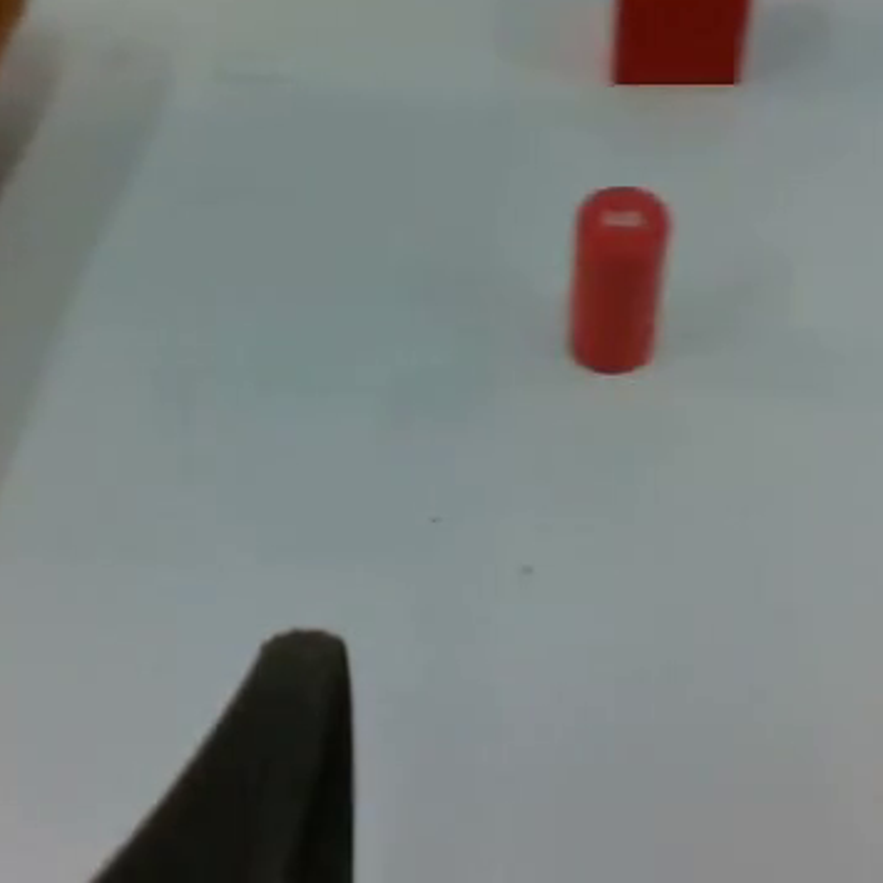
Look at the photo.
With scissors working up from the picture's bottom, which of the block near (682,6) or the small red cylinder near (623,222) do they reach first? the small red cylinder
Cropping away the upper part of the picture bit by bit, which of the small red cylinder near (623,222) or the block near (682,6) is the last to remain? the small red cylinder
